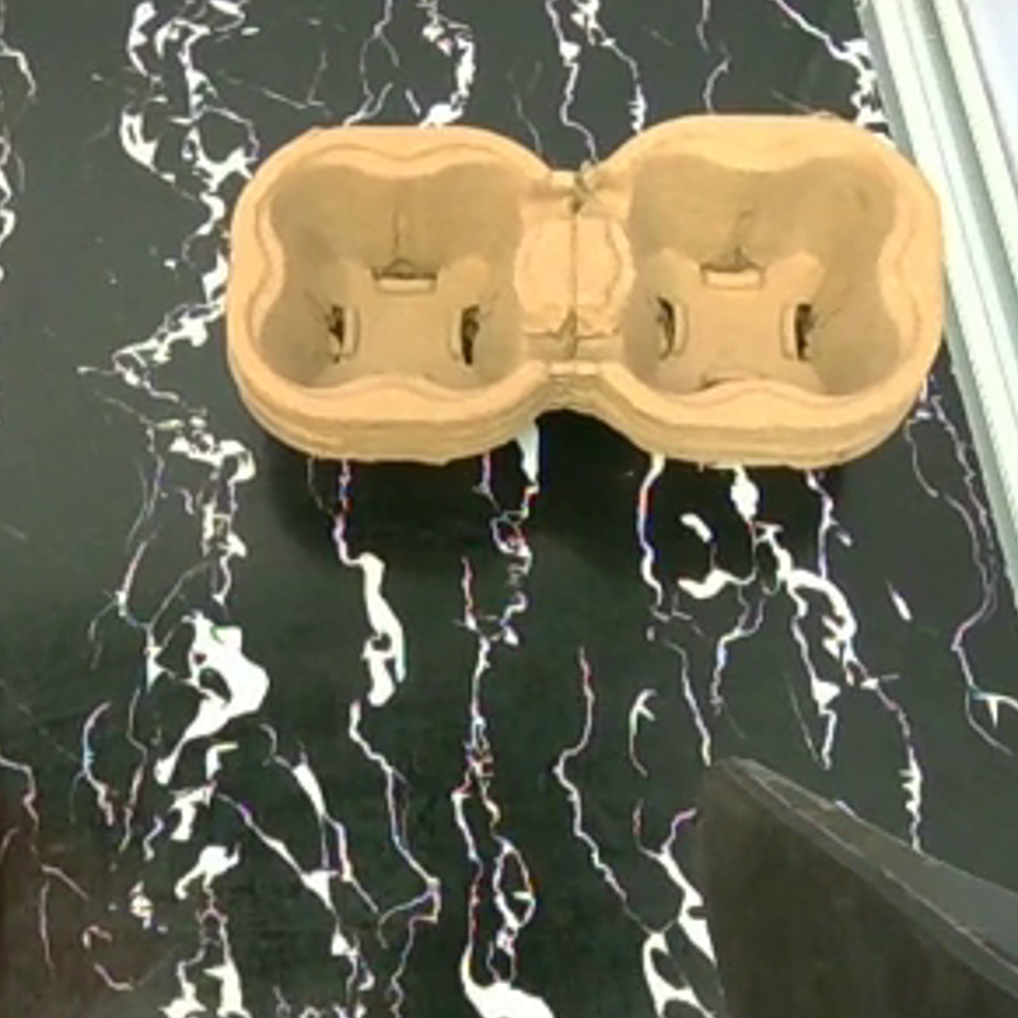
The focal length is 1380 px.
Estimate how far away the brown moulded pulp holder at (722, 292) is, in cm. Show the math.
True size ≈ 21.3 cm
Opposite edges: (229, 292), (942, 292)
Apparent size = 942 − 229 = 713 px
Distance = focal length × true size ÷ apparent size = 1380 × 21.3 ÷ 713 = 41.2 cm
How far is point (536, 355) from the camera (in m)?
0.423
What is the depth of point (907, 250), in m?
0.406
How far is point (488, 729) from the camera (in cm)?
44.4
